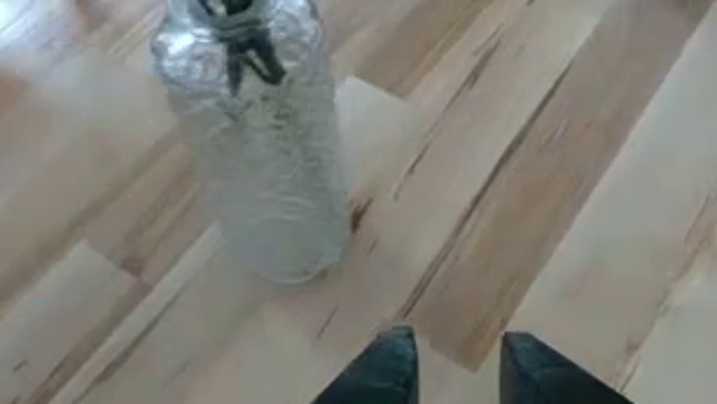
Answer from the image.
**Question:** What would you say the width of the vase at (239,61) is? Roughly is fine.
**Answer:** 0.05m.

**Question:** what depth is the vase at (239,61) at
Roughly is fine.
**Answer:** 0.22m.

